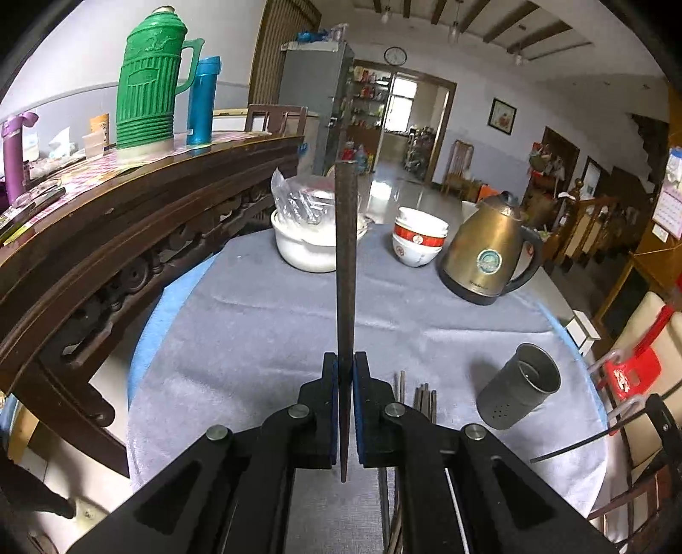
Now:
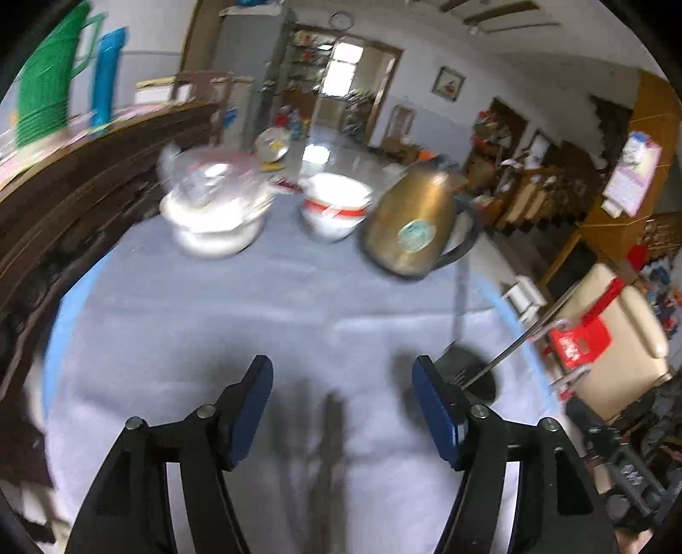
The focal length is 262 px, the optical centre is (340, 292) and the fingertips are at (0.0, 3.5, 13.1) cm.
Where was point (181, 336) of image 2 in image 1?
[286, 331]
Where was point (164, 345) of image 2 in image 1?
[268, 337]
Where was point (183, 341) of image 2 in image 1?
[288, 335]
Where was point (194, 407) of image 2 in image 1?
[284, 404]
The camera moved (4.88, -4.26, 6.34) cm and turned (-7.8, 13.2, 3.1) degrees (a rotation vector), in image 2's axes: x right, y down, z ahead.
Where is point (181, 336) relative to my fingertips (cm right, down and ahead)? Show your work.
Match in image 1: (286, 331)
Lens distortion: too large to triangulate
Estimated depth ≈ 28.7 cm
Right of the camera ≈ -20.2 cm
Down from the camera ≈ 5.6 cm
From the fingertips = (right, down, depth) − fingertips = (-20.2, 5.6, 28.7) − (0.0, 3.5, 13.1) = (-20.2, 2.1, 15.6) cm
Would closing now pinch that exact spot? no
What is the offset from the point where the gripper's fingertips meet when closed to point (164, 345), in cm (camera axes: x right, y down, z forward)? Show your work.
Match in image 1: (268, 337)
Lens distortion: too large to triangulate
Estimated depth ≈ 26.8 cm
Right of the camera ≈ -21.9 cm
Down from the camera ≈ 6.6 cm
From the fingertips = (right, down, depth) − fingertips = (-21.9, 6.6, 26.8) − (0.0, 3.5, 13.1) = (-21.9, 3.1, 13.7) cm
Would closing now pinch that exact spot? no
